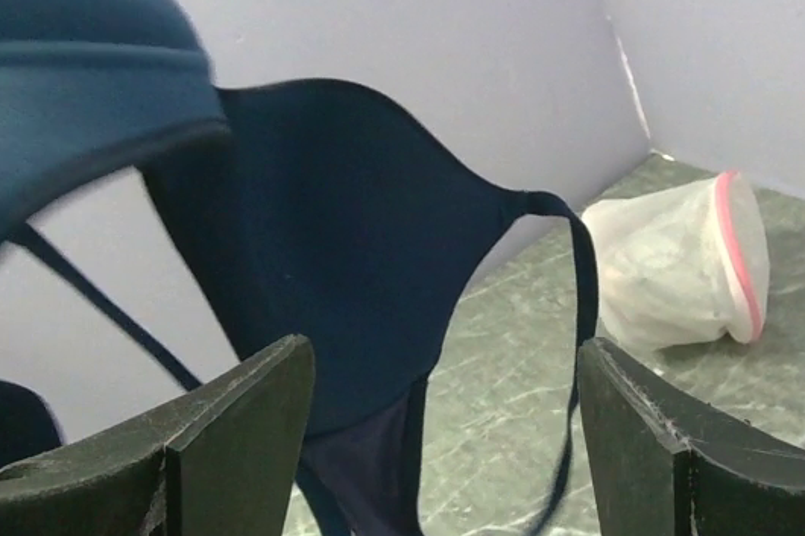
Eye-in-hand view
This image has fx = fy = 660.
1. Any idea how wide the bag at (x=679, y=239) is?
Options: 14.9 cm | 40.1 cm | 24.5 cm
14.9 cm
